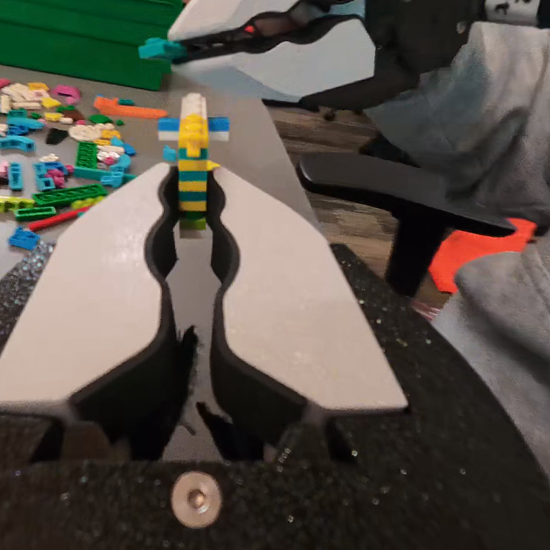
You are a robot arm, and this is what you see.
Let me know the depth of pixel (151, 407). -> 3 inches
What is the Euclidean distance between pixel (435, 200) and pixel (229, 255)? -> 16 inches
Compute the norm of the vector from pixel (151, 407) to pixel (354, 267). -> 2 inches
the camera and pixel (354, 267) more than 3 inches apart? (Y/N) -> Y
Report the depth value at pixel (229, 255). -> 4 inches
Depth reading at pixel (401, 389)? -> 3 inches
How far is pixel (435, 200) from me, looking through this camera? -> 18 inches
